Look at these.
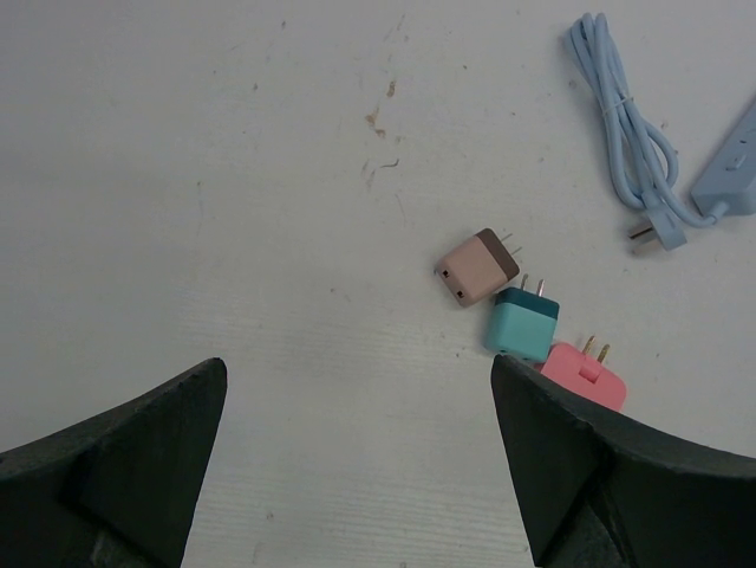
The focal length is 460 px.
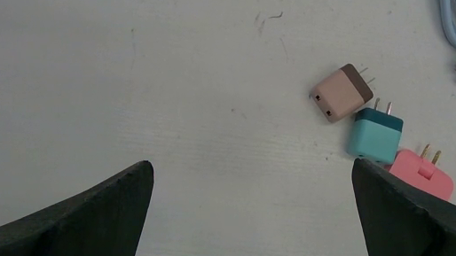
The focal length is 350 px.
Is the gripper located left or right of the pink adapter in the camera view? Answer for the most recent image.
Left
